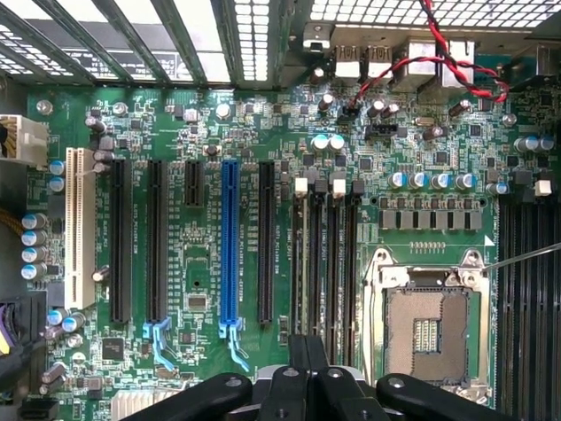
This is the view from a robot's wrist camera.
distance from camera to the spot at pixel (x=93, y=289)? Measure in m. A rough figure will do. Its depth is about 0.19 m.
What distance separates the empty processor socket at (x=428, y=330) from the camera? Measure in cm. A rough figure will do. Its depth is about 21 cm.
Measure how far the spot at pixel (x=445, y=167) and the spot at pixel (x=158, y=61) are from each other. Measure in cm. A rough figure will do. roughly 17 cm
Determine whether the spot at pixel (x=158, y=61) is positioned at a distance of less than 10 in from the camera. yes
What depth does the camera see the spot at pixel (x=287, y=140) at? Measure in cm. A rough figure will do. About 20 cm from the camera.
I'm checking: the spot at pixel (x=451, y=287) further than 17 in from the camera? no
